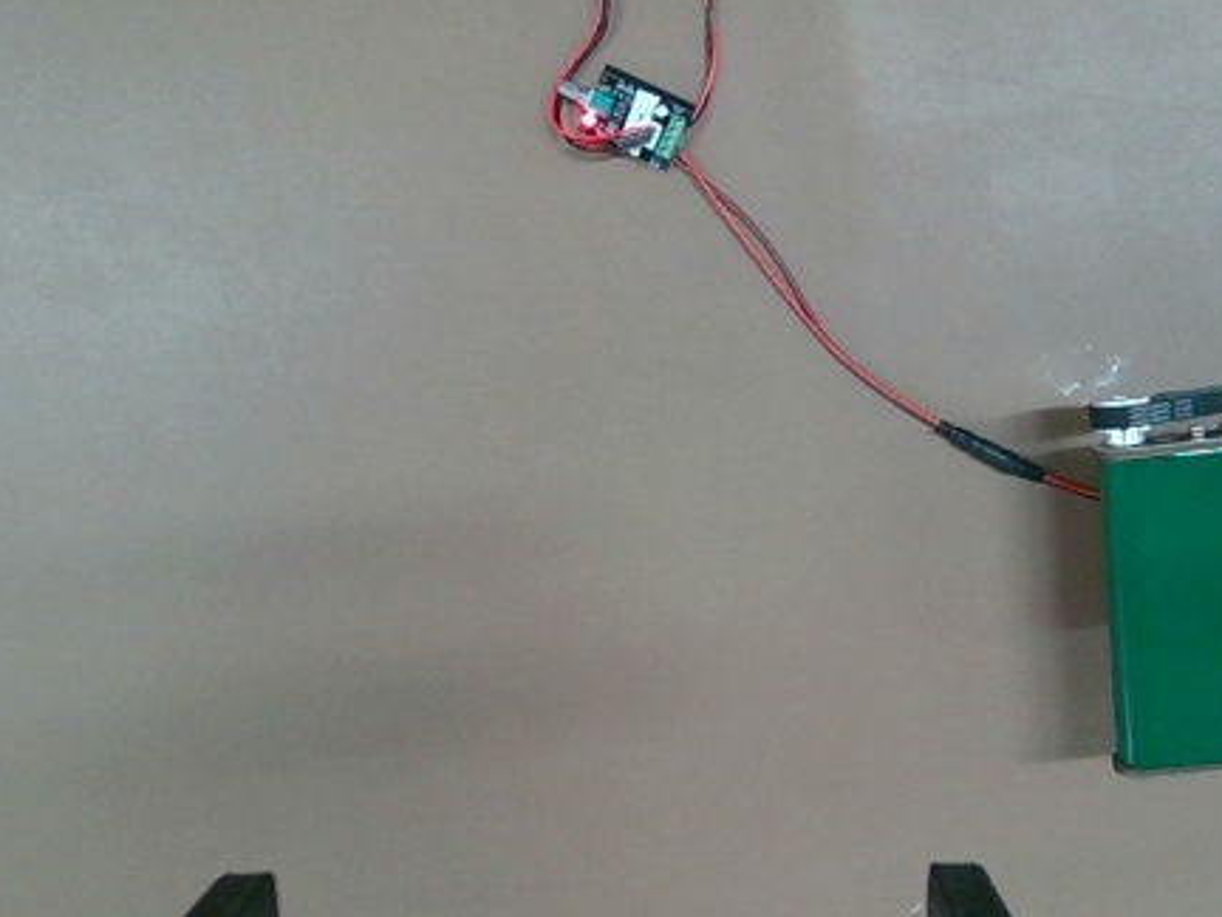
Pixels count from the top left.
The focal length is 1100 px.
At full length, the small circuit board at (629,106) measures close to 2.0 inches.
